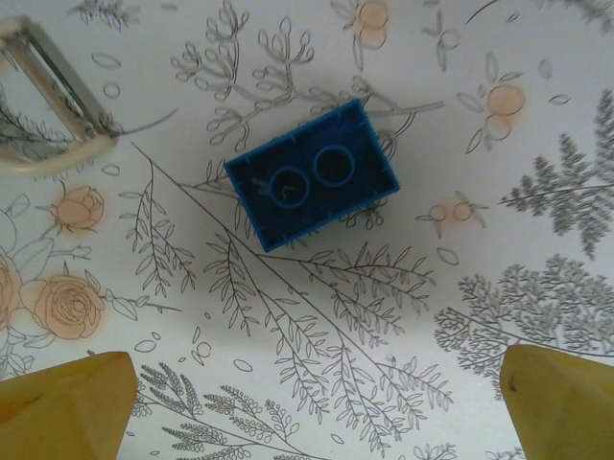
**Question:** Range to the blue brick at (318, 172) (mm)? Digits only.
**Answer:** 122

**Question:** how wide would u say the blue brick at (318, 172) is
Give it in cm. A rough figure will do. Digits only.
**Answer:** 3

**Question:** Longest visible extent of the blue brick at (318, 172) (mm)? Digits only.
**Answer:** 47

